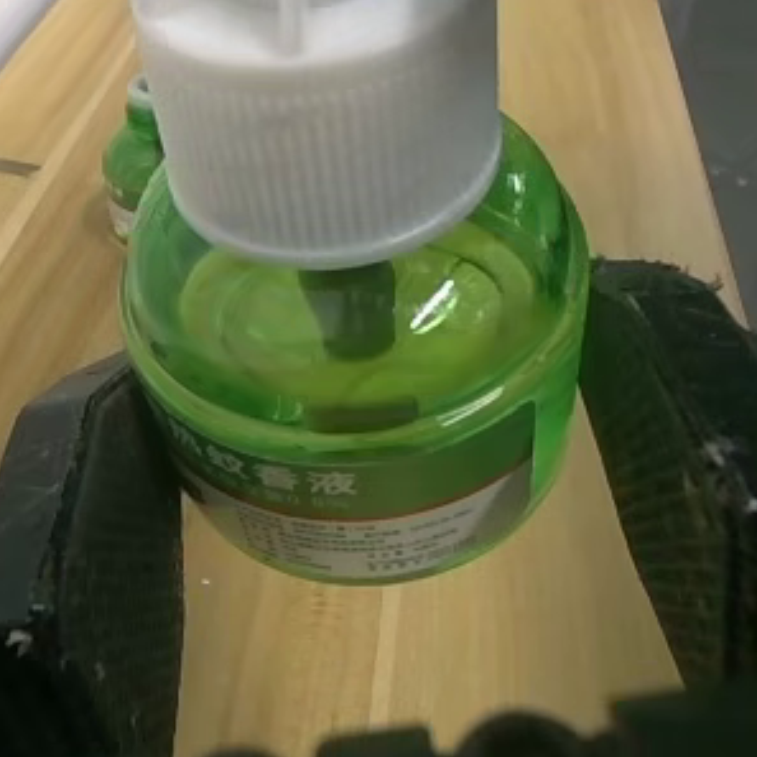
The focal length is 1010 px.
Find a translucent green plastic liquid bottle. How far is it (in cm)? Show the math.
Location: (368, 419)
Opposite edges: (150, 396), (581, 331)
Apparent span = sqrt((581 - 150)**2 + (396 - 331)**2) = 436 px
Actual span ~ 3.6 cm
Distance from the camera = focal length * actual span / apparent span = 1010 * 3.6 / 436 = 8.3 cm
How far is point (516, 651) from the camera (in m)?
0.22
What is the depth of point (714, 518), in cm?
6.6
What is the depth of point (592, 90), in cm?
48.9
